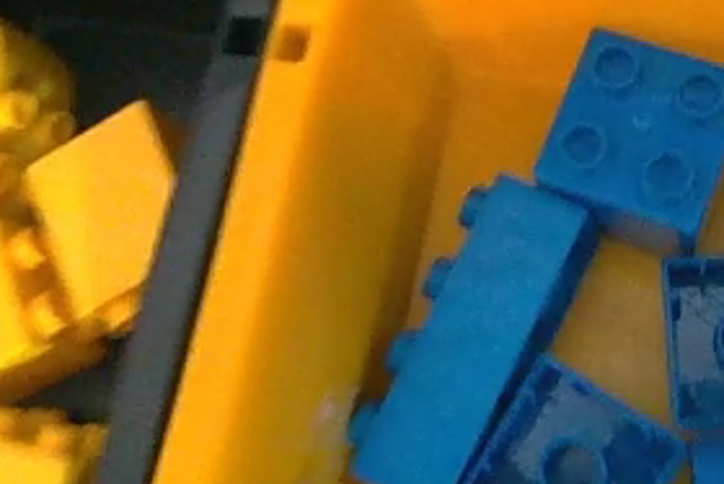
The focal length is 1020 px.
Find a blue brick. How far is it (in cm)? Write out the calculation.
Pixel: (637, 146)
Opposite edges: (560, 110), (722, 171)
Size in the image = sqrt((722 - 560)^2 + (171 - 110)^2) = 173 px
True size ≈ 3.1 cm
Distance = focal length * true size / size in the image = 1020 * 3.1 / 173 = 18.3 cm
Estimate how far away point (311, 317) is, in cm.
17.5
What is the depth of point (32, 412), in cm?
22.8
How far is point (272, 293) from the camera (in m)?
0.161
